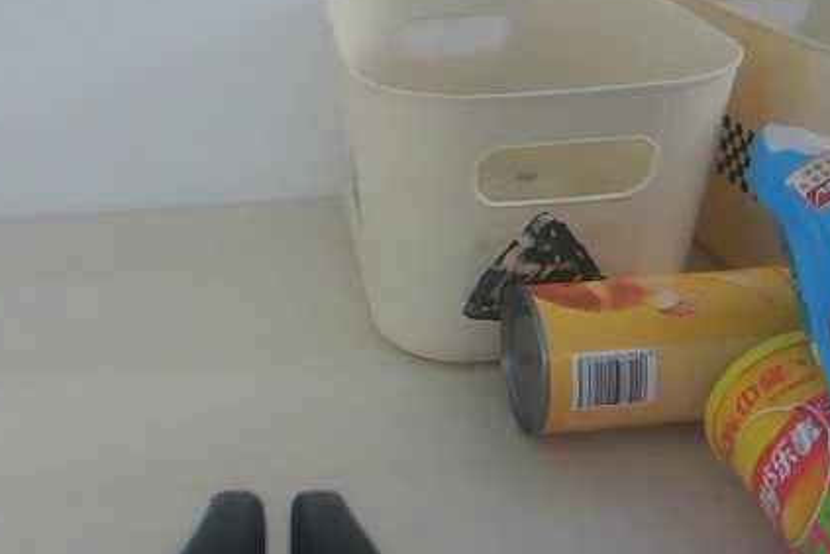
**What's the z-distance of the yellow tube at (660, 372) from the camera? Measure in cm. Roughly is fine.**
Roughly 40 centimeters from the viewpoint.

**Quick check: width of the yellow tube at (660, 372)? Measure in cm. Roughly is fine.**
Probably around 6 centimeters.

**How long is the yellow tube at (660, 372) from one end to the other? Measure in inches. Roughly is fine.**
I'd say 4 inches.

